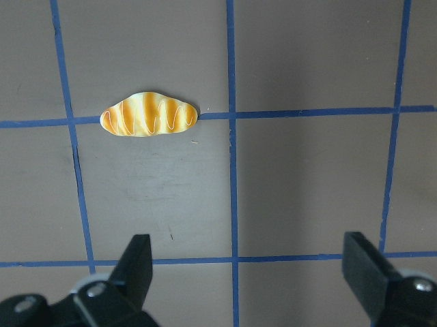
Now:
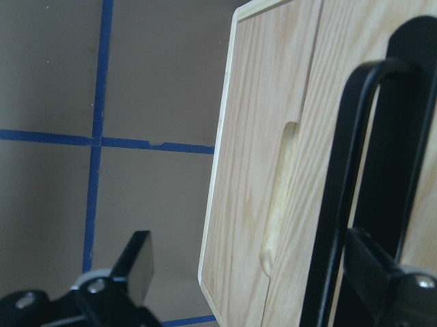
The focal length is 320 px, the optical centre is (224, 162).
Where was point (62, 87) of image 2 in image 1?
[375, 74]
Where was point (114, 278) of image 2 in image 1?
on the gripper
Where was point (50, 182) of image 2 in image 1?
[365, 142]
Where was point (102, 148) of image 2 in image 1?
[400, 114]
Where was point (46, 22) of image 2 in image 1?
[367, 31]
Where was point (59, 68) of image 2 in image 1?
[374, 61]
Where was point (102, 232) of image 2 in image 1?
[398, 176]
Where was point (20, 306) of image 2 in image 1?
on the gripper
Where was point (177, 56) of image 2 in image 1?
out of view
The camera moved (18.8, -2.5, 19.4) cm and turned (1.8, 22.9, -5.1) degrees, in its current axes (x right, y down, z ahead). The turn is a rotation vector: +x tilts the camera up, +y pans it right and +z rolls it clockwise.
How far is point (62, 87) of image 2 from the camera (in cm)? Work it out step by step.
In image 1: (375, 74)
Lens distortion: small
With the camera's turn undone = (375, 74) rotated by (-1.8, -22.9, 5.1) degrees = (243, 100)
Shift in x = 243 - 62 = 181 px
Pixels from centre = 243 - 224 = 19 px
Depth = (focal length * move right - pixels from centre * move ahead) / shift = (320 * 18.8 - 19 * 19.4) / 181 = (6016 - 368.6) / 181 = 5647.4 / 181 = 31.2 cm
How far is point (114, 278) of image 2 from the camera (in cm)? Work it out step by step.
In image 1: it moves with the camera, so can't triangulate
Estimated depth: about 10.8 cm
